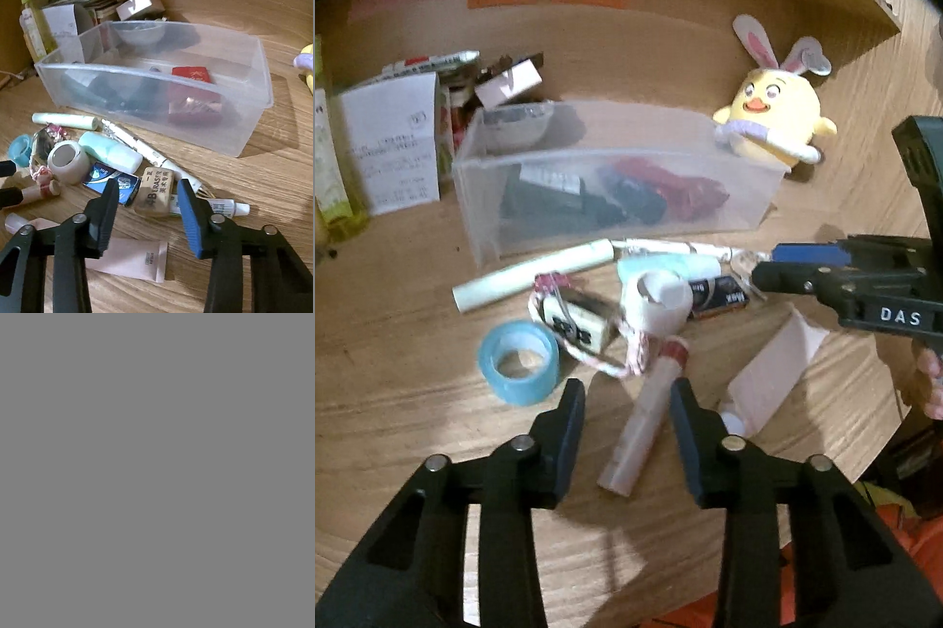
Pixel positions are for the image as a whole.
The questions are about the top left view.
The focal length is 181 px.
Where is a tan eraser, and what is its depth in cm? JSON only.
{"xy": [155, 191], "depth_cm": 13.1}
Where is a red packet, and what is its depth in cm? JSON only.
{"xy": [191, 74], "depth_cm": 24.8}
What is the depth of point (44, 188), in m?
0.146
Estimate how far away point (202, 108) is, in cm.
13.7
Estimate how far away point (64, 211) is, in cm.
14.6
